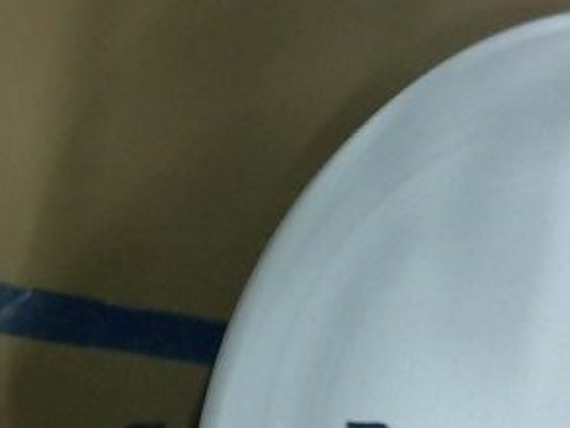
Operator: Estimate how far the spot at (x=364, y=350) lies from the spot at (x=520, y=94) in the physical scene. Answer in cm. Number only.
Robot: 7.0
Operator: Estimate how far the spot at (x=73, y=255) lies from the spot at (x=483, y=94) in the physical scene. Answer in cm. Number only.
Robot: 9.8
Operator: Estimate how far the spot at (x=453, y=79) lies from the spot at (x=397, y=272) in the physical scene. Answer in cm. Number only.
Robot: 5.0
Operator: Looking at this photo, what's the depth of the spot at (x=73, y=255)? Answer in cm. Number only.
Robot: 18.6
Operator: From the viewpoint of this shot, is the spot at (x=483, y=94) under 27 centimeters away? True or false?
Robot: true
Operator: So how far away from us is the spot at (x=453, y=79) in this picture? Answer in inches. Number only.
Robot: 7.7
